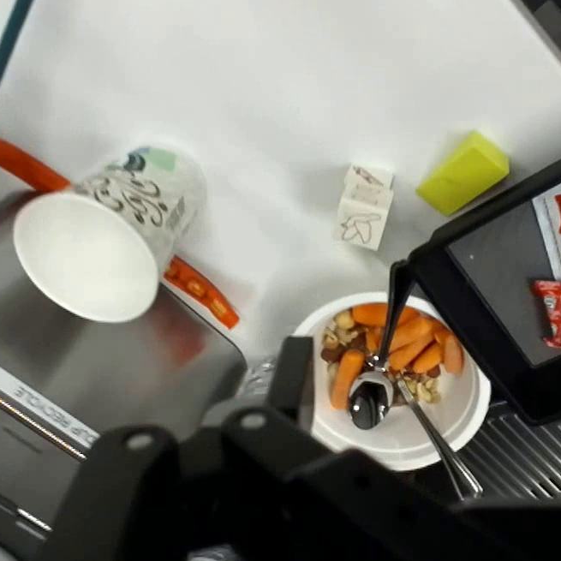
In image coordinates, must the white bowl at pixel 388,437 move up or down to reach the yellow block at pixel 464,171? up
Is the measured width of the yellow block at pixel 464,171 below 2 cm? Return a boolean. False
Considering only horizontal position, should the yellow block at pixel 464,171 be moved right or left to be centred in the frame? left
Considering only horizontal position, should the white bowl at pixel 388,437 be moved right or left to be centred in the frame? left
